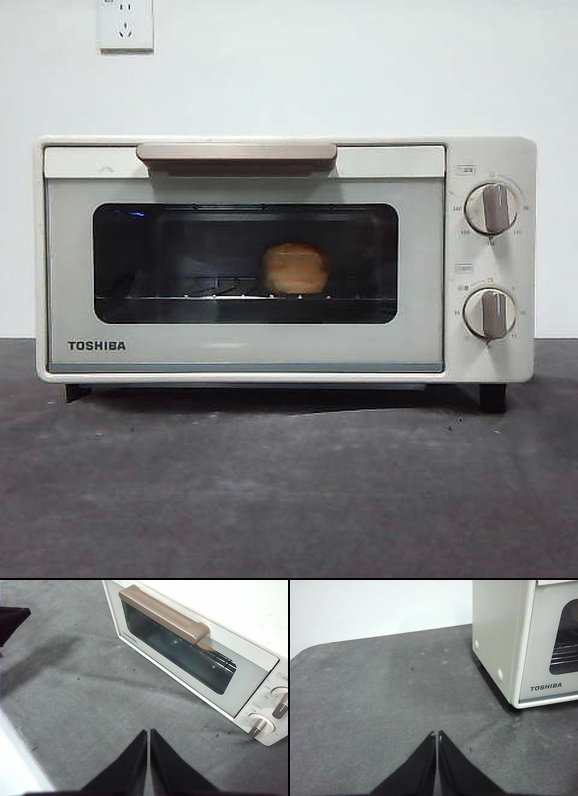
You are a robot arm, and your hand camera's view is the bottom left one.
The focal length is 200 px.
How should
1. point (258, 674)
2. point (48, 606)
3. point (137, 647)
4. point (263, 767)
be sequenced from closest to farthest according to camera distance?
point (258, 674)
point (263, 767)
point (137, 647)
point (48, 606)

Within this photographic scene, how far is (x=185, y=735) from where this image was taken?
370mm

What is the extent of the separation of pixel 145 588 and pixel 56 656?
0.980 ft

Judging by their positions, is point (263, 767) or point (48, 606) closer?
point (263, 767)

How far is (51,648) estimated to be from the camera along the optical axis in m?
0.501

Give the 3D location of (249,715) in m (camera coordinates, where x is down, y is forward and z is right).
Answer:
(0.042, 0.301, 0.149)

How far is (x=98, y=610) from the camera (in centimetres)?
56.1

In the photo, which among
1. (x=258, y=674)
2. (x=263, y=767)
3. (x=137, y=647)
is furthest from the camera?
(x=137, y=647)

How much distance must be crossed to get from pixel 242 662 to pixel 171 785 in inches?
8.47

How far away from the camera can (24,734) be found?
0.393m

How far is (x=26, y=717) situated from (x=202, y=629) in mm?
375

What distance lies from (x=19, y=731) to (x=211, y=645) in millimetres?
385

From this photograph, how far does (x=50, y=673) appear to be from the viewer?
0.463 meters

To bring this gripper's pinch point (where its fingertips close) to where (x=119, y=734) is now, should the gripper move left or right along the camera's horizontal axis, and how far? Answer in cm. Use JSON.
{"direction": "left", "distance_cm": 5.4}

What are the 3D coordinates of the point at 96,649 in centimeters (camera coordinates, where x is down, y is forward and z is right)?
(-9.0, 49.0, -12.3)

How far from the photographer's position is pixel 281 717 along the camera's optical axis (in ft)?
0.756

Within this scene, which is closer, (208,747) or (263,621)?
(263,621)

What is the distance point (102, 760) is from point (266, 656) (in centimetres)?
29.7

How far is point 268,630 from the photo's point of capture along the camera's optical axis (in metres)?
0.212

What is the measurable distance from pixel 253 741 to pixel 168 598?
27.8 centimetres

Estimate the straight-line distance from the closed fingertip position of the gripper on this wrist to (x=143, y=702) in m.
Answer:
0.287

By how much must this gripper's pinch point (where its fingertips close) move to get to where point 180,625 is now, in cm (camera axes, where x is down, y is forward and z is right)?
(-10.5, 12.1, 3.8)

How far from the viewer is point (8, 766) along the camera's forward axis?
0.364m

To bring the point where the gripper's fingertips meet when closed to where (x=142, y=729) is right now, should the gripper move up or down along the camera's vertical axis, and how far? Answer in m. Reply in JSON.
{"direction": "down", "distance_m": 0.050}

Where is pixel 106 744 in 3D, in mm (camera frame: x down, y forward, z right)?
(105, 371, -74)

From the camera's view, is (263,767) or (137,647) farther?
(137,647)

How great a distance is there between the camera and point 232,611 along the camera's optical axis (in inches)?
9.10
